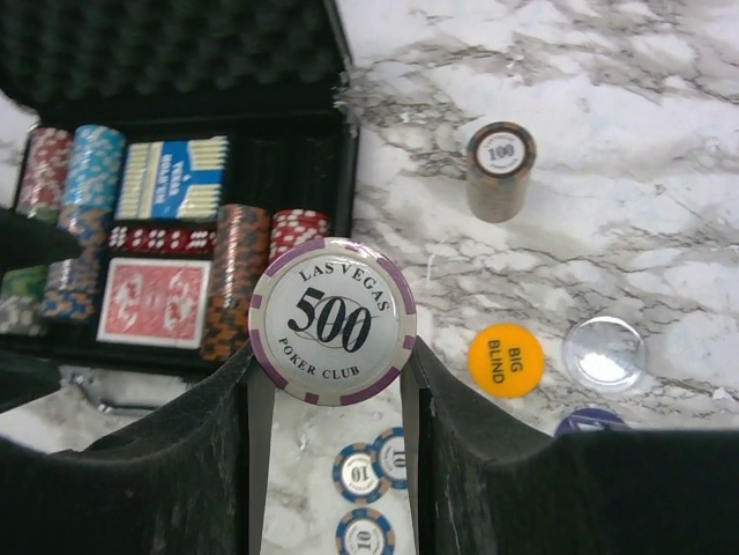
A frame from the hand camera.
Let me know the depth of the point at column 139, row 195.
The point at column 139, row 195 lies at roughly 40cm from the camera.

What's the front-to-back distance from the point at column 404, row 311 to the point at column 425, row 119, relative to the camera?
The point at column 425, row 119 sits deeper in the scene than the point at column 404, row 311, by 27cm.

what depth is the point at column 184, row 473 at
From where the picture was taken, the point at column 184, row 473 is about 6cm away.

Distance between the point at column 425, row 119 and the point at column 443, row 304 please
The 3D distance between the point at column 425, row 119 and the point at column 443, row 304 comes to 14cm.

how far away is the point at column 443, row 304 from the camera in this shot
The distance between the camera and the point at column 443, row 304 comes out to 35cm.

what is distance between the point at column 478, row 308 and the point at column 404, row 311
From the point at column 478, row 308 to the point at column 404, row 311 it is 24cm.

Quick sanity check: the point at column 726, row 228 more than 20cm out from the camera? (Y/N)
Y.

